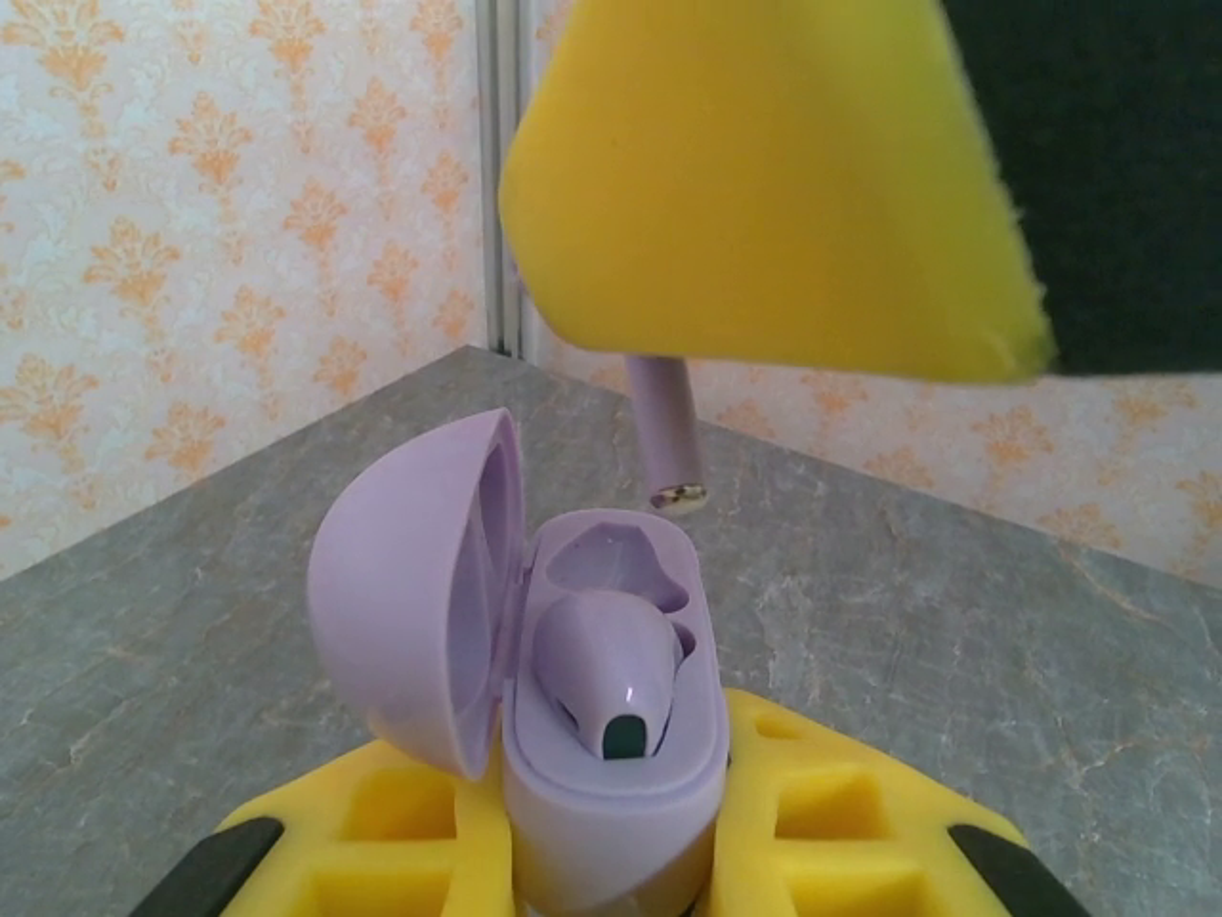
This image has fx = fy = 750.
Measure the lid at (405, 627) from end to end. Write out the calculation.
Real span: about 3.1 cm
Edge pixels: (384, 738), (446, 425)
Span in the image = sqrt((446 - 384)^2 + (738 - 425)^2) = 319 px
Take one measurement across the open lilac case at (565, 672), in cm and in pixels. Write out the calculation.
Real span: about 4.4 cm
Edge pixels: (375, 464), (711, 832)
Span in the image = sqrt((711 - 375)^2 + (832 - 464)^2) = 498 px
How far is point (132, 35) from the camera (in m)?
0.422
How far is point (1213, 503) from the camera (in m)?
0.530
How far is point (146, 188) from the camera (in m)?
0.454
